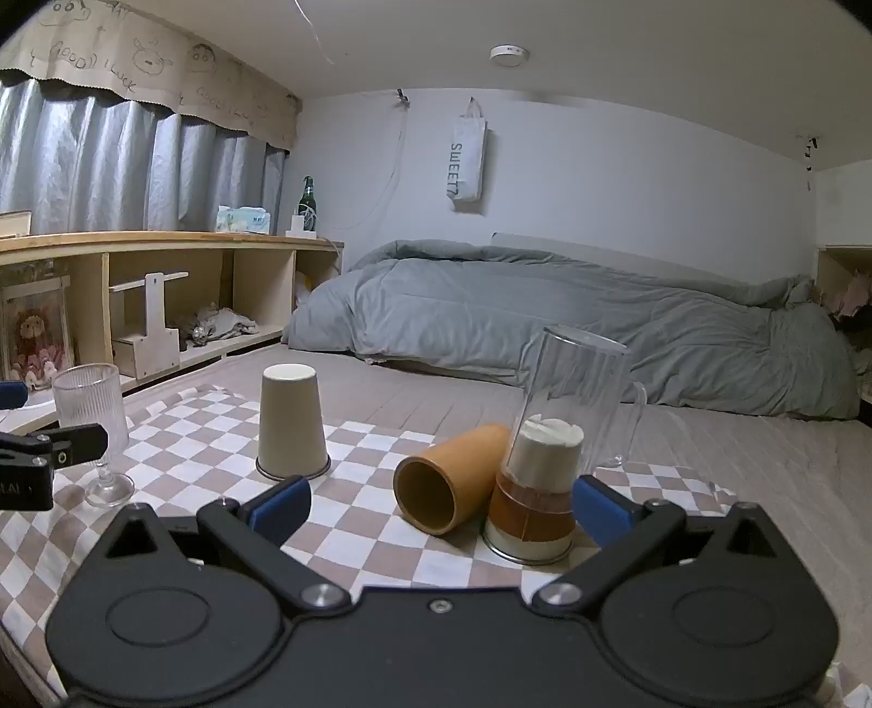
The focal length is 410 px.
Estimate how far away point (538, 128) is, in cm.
123.6
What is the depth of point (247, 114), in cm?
109.3
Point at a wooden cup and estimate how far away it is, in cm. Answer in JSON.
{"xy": [452, 468], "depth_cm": 31.5}
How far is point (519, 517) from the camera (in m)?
0.297
